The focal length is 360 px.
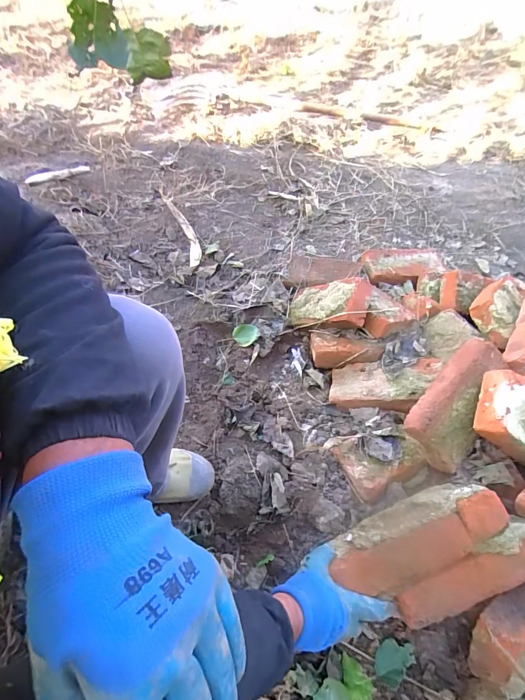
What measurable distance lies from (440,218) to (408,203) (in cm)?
12.2

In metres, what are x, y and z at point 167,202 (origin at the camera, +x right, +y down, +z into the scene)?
(-0.283, -0.441, 1.069)

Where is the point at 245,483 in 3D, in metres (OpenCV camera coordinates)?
(-0.031, 0.248, 0.666)

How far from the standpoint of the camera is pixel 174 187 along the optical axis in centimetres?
113.8

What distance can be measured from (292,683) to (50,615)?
0.498 m

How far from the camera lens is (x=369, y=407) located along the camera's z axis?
2.392 feet

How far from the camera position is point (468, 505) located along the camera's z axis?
509mm

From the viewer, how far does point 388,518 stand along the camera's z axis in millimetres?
561

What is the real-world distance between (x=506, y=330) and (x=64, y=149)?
133.1 centimetres

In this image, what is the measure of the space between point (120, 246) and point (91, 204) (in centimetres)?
15.4

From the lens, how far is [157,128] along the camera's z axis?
4.214ft

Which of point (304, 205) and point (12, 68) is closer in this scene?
point (304, 205)

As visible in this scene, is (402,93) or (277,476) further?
(402,93)

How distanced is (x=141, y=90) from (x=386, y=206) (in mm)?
1038

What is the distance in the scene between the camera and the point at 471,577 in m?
0.482

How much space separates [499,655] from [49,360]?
2.061ft

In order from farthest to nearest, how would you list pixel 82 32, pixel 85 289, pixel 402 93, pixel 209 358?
pixel 402 93, pixel 209 358, pixel 82 32, pixel 85 289

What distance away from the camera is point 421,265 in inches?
40.75

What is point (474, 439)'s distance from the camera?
23.94 inches

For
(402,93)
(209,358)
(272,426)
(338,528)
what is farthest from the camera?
(402,93)

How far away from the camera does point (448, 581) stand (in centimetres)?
48.4

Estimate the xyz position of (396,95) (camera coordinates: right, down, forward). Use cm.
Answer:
(60.1, -114.4, 161.0)

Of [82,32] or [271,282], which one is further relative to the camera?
[271,282]
